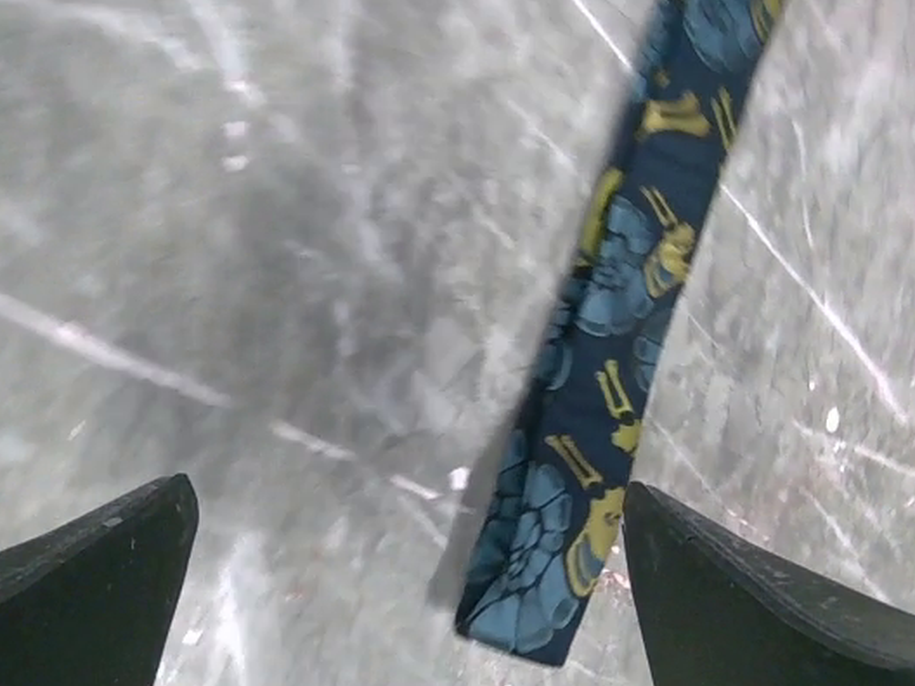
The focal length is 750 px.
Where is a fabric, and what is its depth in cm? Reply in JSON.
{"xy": [548, 534], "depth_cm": 22.5}
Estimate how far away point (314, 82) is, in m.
0.236
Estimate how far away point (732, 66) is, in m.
0.251
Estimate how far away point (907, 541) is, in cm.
28.2
